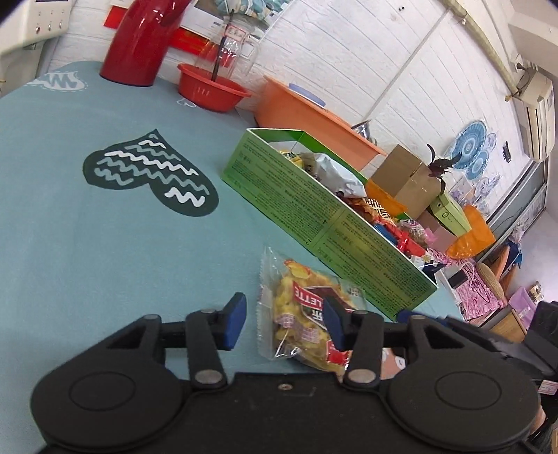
For the point at (76, 237) versus the point at (388, 61), closer to the camera is the point at (76, 237).
The distance separating the point at (197, 166) and the point at (244, 379) is roughly 280 millimeters.
In terms of distance to the camera, between the point at (244, 379) and the point at (197, 166) the larger belongs to the point at (197, 166).
The direct distance between the point at (397, 106) and the point at (388, 61) works out to 180 millimeters.
